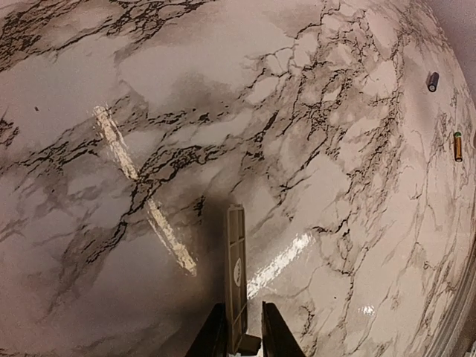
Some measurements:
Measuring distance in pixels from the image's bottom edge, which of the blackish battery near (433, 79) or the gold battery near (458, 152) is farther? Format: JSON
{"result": "the blackish battery"}
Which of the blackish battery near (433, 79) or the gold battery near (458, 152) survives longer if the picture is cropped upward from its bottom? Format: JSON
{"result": "the blackish battery"}
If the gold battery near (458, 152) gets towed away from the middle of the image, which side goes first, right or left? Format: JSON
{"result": "right"}
